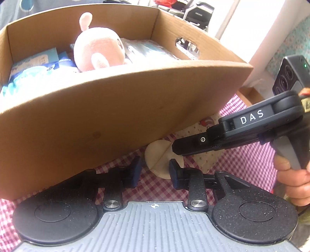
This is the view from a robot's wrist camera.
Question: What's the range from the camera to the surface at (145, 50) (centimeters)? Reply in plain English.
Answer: Close to 26.5 centimeters.

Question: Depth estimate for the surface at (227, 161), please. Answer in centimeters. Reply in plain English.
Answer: I'd estimate 19.7 centimeters.

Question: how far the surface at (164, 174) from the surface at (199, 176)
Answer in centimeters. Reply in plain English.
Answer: Best guess: 7.2 centimeters.

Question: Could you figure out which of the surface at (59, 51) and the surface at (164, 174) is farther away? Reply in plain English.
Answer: That would be the surface at (59, 51).

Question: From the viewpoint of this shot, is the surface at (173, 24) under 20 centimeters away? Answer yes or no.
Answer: No

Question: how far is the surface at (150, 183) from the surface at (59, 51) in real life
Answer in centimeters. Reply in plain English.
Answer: approx 28.9 centimeters

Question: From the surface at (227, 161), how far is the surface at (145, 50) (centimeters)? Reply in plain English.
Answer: That's roughly 25.3 centimeters.

